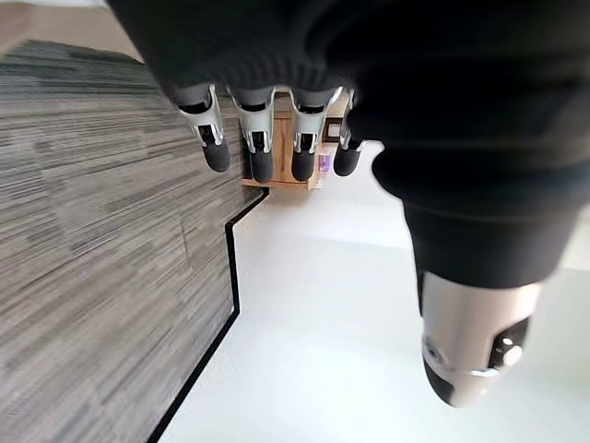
- Give me the range from the camera to pixel 366,216. [centimetres]
- about 173 centimetres
- Give me the range from the camera to pixel 269,285. [centimetres]
- about 171 centimetres
- Give me the range from the camera to pixel 342,154. [centimetres]
- about 18 centimetres
- Give me the range from the camera to pixel 106,149. [centimetres]
- about 84 centimetres
